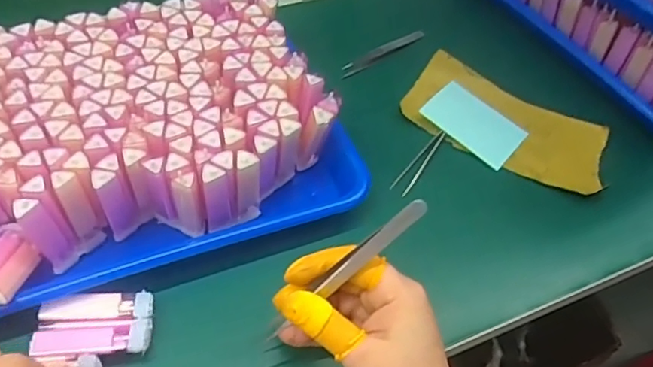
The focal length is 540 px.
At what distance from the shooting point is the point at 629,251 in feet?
1.33

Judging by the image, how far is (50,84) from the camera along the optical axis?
377 mm

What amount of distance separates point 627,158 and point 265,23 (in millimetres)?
318

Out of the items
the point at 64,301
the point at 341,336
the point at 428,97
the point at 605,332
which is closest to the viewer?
the point at 341,336

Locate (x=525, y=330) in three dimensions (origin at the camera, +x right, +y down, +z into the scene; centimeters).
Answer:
(31.1, 23.0, 84.7)

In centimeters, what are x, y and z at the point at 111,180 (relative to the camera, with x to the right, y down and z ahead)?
(-13.6, -0.2, 33.5)

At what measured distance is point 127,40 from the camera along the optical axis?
1.348 ft

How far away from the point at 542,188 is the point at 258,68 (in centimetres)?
24.8

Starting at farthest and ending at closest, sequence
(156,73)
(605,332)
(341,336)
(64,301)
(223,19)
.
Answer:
(605,332), (223,19), (156,73), (64,301), (341,336)

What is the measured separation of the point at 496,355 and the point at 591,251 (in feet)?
1.39

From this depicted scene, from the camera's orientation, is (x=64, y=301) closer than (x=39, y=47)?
Yes

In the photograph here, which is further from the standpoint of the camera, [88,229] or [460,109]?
[460,109]

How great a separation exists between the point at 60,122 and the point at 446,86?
0.32m

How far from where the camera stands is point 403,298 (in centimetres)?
29.5

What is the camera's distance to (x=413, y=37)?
0.55m

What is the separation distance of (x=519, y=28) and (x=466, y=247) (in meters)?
0.28

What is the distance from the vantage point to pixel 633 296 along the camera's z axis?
1.20 m

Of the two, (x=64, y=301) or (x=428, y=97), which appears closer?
(x=64, y=301)

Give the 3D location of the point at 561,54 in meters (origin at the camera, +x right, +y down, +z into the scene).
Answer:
(0.227, -0.125, 0.527)

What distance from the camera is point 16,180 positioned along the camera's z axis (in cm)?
33.2

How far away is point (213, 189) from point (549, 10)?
1.242 feet

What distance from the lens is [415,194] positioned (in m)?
0.42

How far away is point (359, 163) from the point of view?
408 mm
